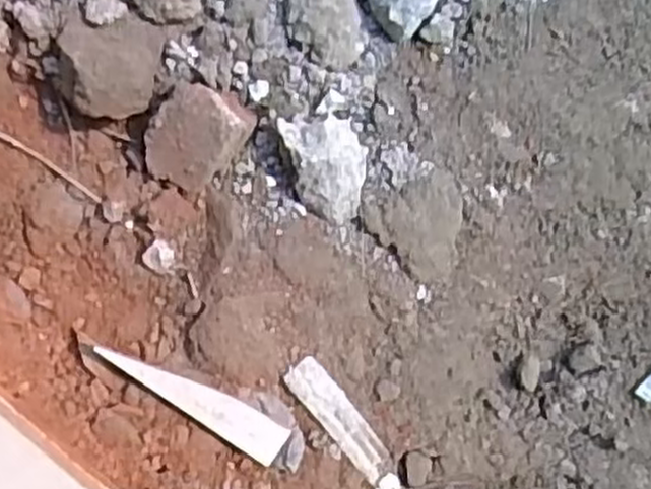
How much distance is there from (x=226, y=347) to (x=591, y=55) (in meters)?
0.244

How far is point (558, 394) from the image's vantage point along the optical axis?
0.423m

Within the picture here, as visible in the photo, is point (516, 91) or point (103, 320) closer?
point (516, 91)

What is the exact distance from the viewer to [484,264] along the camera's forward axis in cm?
42.5

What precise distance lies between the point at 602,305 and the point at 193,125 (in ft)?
0.765

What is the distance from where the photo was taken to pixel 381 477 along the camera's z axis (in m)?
0.438

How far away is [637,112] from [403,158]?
12.0 centimetres

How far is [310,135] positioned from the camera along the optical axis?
411 millimetres

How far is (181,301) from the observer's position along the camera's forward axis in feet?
1.465

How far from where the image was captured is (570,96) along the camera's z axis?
41.3cm

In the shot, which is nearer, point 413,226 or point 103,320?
point 413,226

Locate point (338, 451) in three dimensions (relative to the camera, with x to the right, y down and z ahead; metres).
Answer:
(0.007, 0.113, 0.437)

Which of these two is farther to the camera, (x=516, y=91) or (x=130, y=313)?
(x=130, y=313)

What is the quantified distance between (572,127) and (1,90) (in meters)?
0.313

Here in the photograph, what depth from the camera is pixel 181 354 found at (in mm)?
447

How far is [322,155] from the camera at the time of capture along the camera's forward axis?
0.406 m

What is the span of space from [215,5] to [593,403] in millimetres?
287

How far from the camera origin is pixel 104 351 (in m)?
0.434

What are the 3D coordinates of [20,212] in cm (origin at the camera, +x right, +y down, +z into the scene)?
(-17.5, -1.8, 45.5)

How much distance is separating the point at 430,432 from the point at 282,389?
8.3cm

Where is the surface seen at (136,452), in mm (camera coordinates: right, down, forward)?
(-104, 115, 439)
